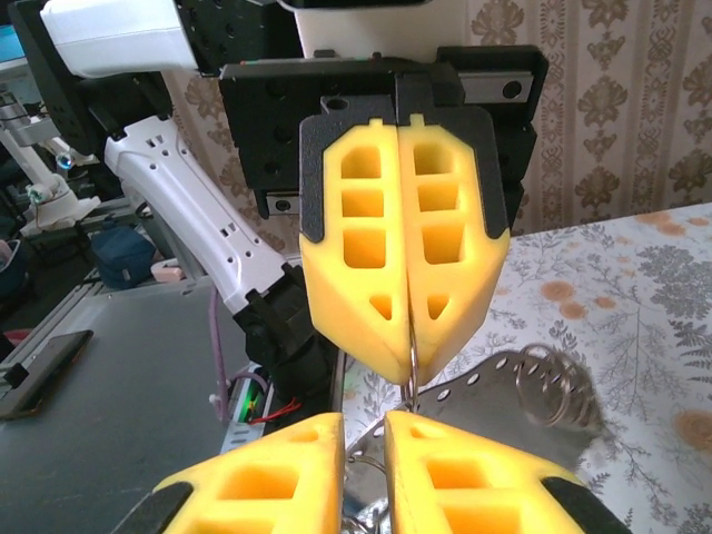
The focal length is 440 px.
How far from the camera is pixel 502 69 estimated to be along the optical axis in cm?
14.0

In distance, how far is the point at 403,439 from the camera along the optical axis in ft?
0.251

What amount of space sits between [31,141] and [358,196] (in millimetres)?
856

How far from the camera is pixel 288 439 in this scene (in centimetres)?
7.7

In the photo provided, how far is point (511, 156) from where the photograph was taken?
0.153 meters

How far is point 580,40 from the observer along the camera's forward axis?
0.584 m

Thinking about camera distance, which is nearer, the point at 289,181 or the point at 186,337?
the point at 289,181

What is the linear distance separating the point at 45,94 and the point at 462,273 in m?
0.424

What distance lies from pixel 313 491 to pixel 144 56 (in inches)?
12.88

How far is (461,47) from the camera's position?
0.141 meters

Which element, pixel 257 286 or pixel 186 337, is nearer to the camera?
pixel 257 286

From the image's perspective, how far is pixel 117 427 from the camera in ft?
1.721

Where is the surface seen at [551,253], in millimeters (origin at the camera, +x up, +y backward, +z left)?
(19, -613, -272)

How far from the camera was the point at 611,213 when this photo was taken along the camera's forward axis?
72.2cm

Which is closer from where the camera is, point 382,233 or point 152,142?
point 382,233

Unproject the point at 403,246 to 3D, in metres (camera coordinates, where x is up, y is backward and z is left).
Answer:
(0.005, -0.103, -0.010)

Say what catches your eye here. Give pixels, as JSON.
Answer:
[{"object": "small coiled wire ring", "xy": [553, 389]}, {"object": "thin grey metal wire keyring", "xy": [412, 368]}]

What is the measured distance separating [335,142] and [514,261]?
21.68 inches
